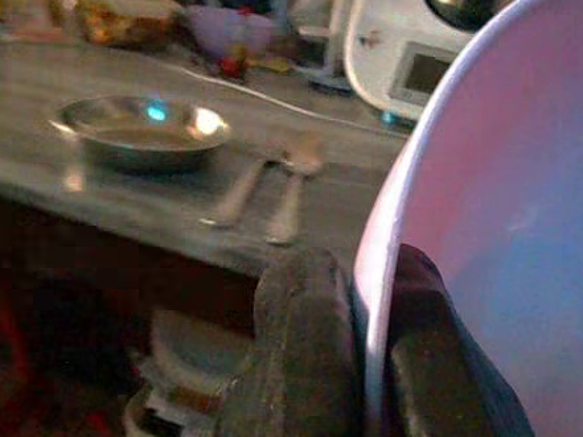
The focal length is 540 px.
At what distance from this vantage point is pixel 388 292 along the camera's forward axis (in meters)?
0.068

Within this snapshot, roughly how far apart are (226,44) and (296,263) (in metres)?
0.848

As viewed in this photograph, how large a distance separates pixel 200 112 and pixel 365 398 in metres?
0.453

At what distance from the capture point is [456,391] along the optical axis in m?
0.059

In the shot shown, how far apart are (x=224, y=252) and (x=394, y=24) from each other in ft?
1.520

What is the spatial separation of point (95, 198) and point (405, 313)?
1.179 ft

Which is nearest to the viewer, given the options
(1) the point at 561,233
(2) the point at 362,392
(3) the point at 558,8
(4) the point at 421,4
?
(2) the point at 362,392

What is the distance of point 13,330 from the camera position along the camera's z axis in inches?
33.92

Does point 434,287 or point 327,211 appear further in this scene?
point 327,211

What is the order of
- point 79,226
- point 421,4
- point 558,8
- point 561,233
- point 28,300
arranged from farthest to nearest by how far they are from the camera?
point 28,300 > point 421,4 > point 79,226 > point 561,233 > point 558,8

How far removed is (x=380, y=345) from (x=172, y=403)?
0.813 meters

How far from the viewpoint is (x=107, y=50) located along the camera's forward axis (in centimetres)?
87.1

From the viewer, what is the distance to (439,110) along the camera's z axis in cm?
7.5

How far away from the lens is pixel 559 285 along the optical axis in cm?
12.9

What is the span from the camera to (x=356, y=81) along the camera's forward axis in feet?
2.253

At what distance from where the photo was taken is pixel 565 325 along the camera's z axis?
13.0 centimetres

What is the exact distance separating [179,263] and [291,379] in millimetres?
310

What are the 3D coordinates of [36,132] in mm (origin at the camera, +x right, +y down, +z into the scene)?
(-232, -78, 496)

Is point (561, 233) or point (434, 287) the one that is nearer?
point (434, 287)

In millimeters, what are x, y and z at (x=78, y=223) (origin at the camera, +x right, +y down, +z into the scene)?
(-149, 4, 379)

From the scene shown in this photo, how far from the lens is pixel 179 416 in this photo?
80.7cm

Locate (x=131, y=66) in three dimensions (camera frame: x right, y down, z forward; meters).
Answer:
(-0.239, -0.227, 0.815)
